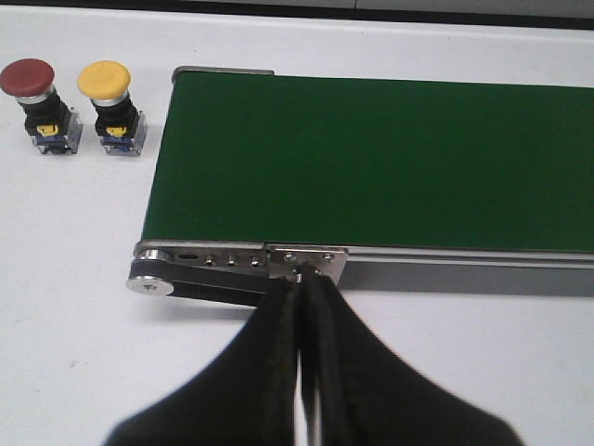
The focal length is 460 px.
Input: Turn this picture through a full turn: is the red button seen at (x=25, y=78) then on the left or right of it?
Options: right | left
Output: left
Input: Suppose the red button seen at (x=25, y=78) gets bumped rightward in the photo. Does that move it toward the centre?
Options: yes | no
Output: yes
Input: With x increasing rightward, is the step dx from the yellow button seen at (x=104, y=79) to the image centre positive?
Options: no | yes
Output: yes
